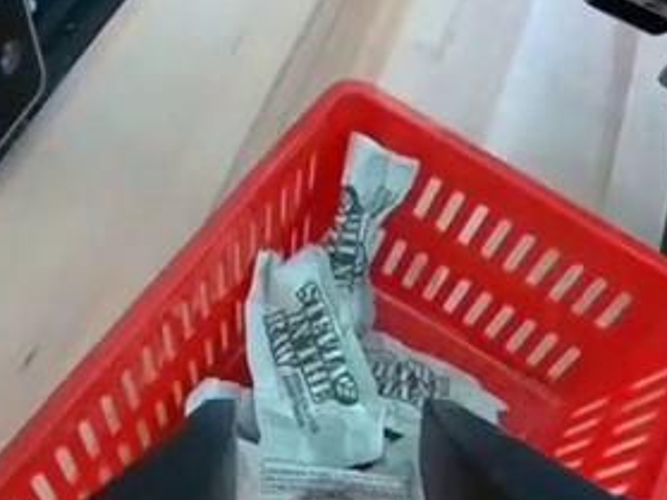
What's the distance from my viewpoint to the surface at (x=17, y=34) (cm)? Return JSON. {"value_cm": 21.9}
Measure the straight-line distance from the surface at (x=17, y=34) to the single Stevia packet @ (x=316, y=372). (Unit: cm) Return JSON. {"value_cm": 12.7}
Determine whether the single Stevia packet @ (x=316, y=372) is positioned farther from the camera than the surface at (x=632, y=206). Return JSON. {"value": false}
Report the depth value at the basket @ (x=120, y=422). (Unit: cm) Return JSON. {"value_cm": 16.7}
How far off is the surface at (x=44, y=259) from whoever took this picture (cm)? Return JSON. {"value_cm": 22.1}
